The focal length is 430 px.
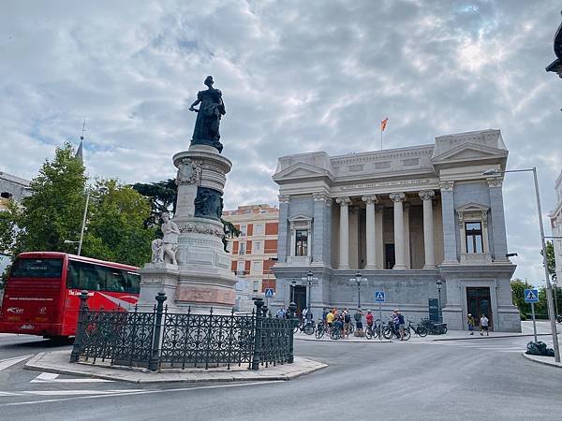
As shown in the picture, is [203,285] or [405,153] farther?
[405,153]

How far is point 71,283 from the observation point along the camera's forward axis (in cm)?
1659

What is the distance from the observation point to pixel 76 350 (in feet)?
34.8

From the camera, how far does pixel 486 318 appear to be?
31641 millimetres

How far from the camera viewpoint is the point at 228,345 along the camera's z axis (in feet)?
33.6

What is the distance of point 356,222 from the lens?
4619 cm

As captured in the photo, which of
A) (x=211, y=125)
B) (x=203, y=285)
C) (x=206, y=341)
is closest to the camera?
(x=206, y=341)

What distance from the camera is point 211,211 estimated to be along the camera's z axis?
13242mm

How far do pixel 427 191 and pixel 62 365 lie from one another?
36168 millimetres

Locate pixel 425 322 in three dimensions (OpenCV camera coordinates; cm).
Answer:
(1048, 811, 3108)

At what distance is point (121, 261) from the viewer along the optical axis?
3375 centimetres

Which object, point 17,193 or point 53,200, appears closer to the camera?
point 53,200

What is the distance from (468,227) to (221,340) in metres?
32.8

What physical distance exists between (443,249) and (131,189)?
29267 millimetres

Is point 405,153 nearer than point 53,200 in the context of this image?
No

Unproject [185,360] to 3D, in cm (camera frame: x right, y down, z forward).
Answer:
(-217, 343, 978)

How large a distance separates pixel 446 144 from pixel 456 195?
16.0 ft

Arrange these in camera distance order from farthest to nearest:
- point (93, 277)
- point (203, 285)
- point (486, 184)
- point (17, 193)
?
point (17, 193) → point (486, 184) → point (93, 277) → point (203, 285)

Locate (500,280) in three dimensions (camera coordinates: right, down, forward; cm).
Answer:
(1772, 563, 3462)

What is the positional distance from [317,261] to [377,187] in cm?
951

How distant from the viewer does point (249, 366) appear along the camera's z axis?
10500 mm

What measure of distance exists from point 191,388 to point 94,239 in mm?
25676

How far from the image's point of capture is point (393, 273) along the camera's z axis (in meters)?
39.4
